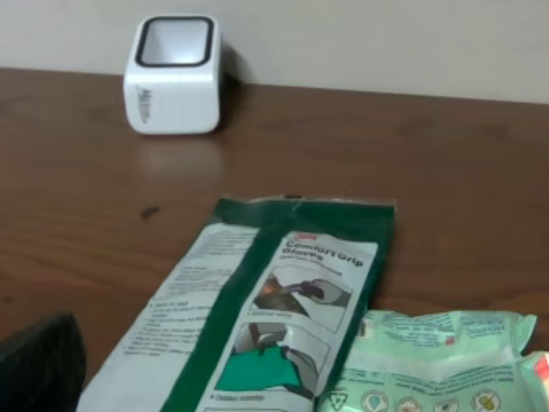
gripper aperture needed for the white barcode scanner? (Unit: inches) Answer in a sentence.
I'd say 3.4 inches.
need distance the package at [211, 380] to the pale green packet at [432, 385]
(Unit: inches) Tell me briefly.
Roughly 4.3 inches.
What's the distance to the white barcode scanner from the camera position? (Unit: inches) Answer in a sentence.
I'd estimate 19.3 inches.
